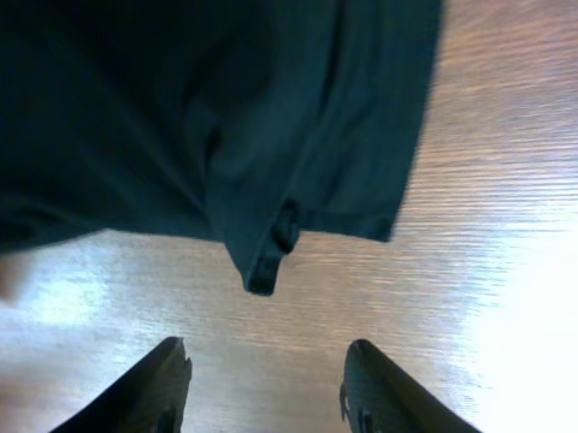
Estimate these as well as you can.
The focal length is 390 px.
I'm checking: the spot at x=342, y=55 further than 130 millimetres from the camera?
yep
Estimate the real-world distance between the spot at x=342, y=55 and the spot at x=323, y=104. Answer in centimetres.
about 2.3 centimetres
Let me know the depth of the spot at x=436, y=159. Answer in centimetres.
about 18.7 centimetres
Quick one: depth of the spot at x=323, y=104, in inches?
about 7.2 inches
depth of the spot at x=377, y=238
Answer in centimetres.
about 20.3 centimetres
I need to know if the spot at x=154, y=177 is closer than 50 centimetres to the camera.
yep
